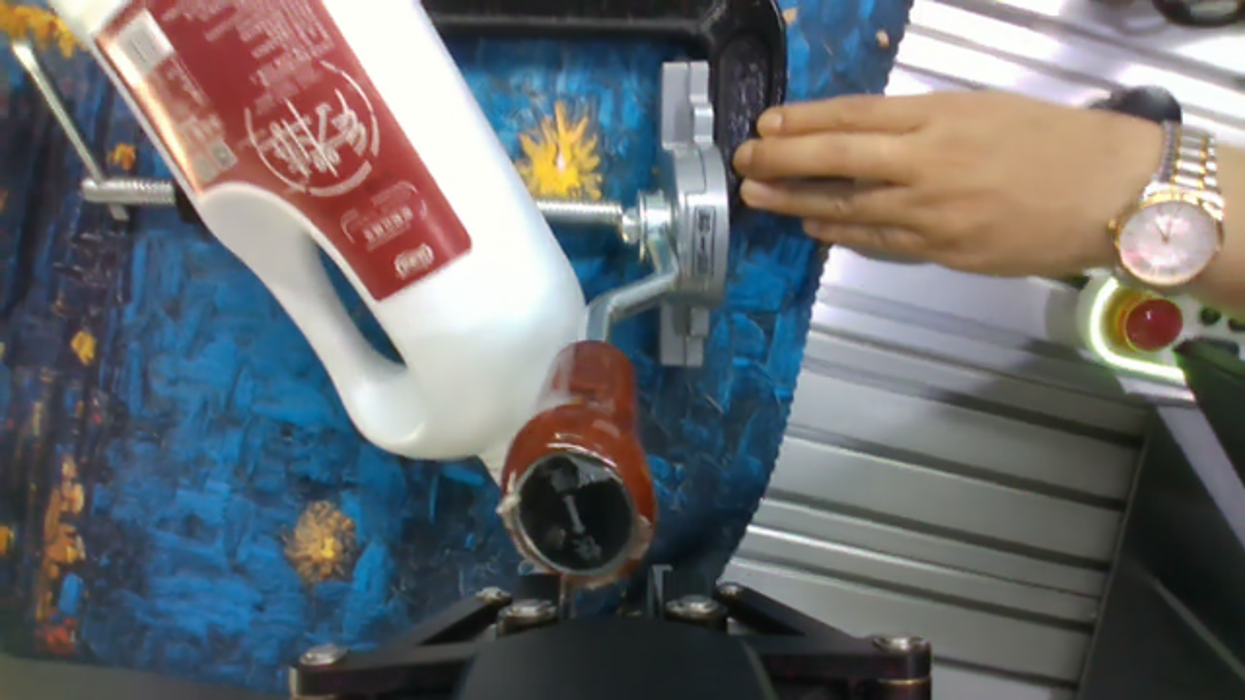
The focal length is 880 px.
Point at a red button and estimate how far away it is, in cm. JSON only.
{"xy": [1156, 319], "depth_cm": 44.6}
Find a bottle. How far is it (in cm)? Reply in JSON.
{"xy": [300, 98], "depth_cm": 32.4}
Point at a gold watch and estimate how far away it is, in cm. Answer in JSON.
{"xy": [1170, 230], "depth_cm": 35.5}
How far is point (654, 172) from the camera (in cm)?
45.2
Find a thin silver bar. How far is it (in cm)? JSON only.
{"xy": [24, 49], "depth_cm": 38.5}
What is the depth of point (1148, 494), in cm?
51.2
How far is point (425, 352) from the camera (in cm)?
35.9
